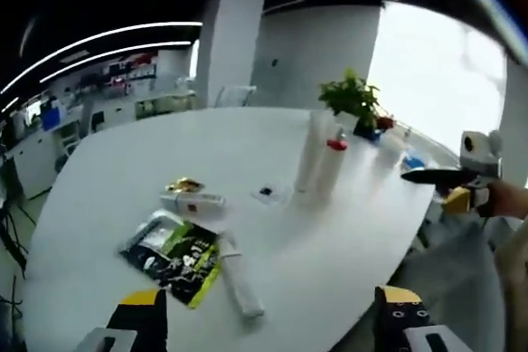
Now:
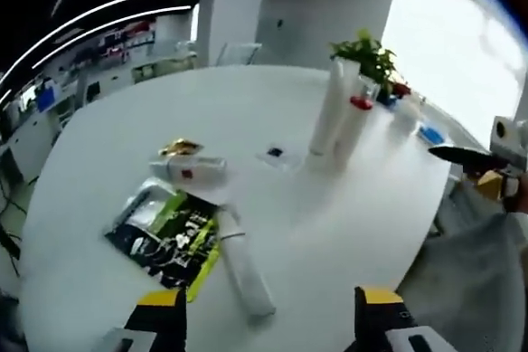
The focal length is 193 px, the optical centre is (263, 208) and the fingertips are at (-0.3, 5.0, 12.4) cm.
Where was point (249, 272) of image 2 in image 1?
[242, 283]
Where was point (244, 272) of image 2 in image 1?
[239, 283]
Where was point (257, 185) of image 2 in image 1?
[250, 219]
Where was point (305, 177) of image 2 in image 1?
[291, 212]
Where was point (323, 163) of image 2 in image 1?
[307, 199]
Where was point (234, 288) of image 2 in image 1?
[230, 297]
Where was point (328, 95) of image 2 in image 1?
[307, 140]
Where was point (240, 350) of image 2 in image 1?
[235, 349]
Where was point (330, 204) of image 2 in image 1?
[314, 234]
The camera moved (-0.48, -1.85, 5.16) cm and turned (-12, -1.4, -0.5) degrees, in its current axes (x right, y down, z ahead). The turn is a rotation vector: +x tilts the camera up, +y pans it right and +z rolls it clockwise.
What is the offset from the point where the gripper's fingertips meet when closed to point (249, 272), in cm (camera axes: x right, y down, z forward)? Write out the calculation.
Same point in image 1: (242, 283)
Lens distortion: too large to triangulate
Depth ≈ 17.2 cm
Right of the camera ≈ -1.3 cm
Down from the camera ≈ 6.0 cm
From the fingertips = (right, down, depth) − fingertips = (-1.3, 6.0, 17.2) − (-0.3, 5.0, 12.4) = (-1.0, 1.0, 4.8) cm
Would closing now pinch that exact spot? no
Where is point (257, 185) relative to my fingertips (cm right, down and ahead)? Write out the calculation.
Same point in image 1: (250, 219)
Lens distortion: small
Corrected for the turn = (250, 219) rotated by (12, 1.4, 0.5) degrees = (255, 178)
Parallax in y = 178 − 185 = -7 px, too small to triangulate
Depth ≈ 27.4 cm
Right of the camera = (x − centre x) × depth ÷ focal length = (257 − 263) × 27.4 ÷ 193 = -0.9 cm
Down from the camera = (y − centre y) × depth ÷ focal length = (185 − 208) × 27.4 ÷ 193 = -3.3 cm
From the fingertips = (right, down, depth) − fingertips = (-0.9, -3.3, 27.4) − (-0.3, 5.0, 12.4) = (-0.6, -8.3, 15.0) cm
Would closing now pinch that exact spot? no
